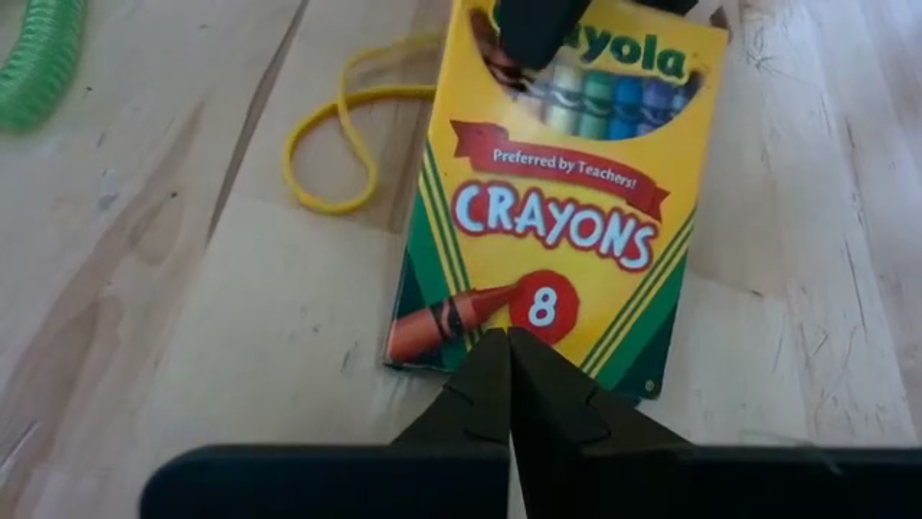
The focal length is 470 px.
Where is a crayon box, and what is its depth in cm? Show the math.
Location: (552, 221)
Edges: (422, 166), (693, 219)
Size in pixels = sqrt((693 - 422)**2 + (219 - 166)**2) = 276 px
True size ~ 6.5 cm
Distance = focal length * true size / size in pixels = 470 * 6.5 / 276 = 11.1 cm
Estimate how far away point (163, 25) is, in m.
0.112
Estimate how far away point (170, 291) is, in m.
0.090
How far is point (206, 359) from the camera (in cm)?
8.8
